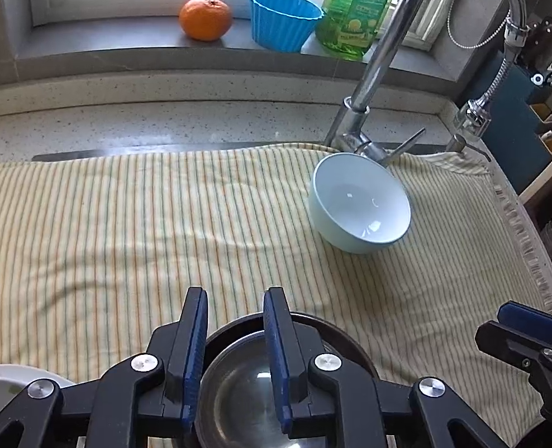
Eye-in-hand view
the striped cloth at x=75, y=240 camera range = 28.0 centimetres
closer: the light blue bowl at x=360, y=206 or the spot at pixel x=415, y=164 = The light blue bowl at x=360, y=206
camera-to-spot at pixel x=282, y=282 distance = 32.0 centimetres
